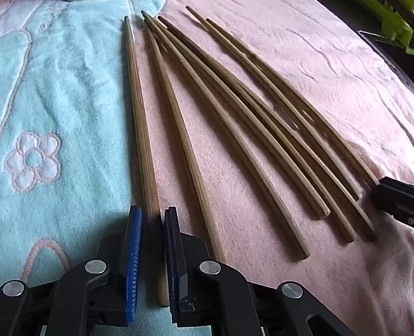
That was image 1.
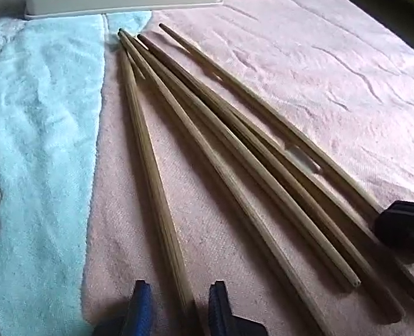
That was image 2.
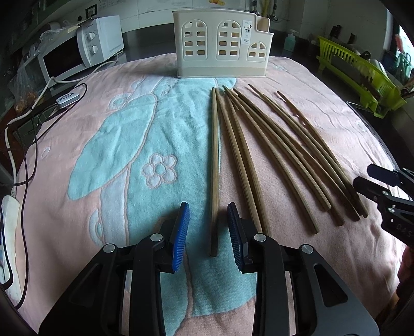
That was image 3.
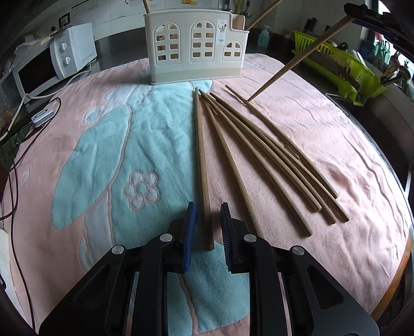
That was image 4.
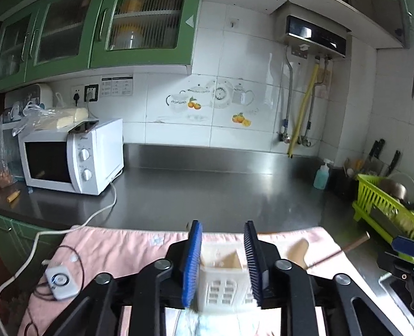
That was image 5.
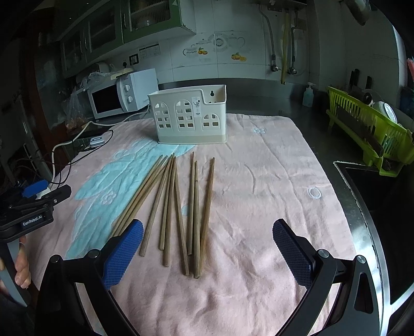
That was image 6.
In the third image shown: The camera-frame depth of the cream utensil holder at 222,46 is 23.2 cm.
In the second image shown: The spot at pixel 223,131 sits 18.9 cm from the camera.
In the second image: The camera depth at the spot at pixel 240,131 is 19.2 cm.
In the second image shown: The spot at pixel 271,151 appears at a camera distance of 18.8 cm.
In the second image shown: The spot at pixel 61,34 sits 25.6 cm from the camera.
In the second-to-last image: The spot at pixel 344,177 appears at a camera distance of 85.4 cm.
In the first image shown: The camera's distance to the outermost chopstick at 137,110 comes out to 15.9 cm.
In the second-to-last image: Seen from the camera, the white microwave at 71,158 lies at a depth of 58.5 cm.
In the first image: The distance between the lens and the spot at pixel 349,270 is 13.7 cm.
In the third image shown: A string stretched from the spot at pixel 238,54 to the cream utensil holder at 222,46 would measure 3.5 cm.
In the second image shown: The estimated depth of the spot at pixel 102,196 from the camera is 15.4 cm.
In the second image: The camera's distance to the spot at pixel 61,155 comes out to 16.6 cm.
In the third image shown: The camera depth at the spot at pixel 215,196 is 13.3 cm.
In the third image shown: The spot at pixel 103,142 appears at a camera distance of 17.1 cm.
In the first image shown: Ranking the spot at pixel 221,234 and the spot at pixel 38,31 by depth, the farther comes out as the spot at pixel 38,31.
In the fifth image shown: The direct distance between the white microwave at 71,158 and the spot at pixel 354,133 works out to 132.9 cm.
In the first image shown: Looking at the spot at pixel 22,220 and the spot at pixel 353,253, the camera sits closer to the spot at pixel 22,220.
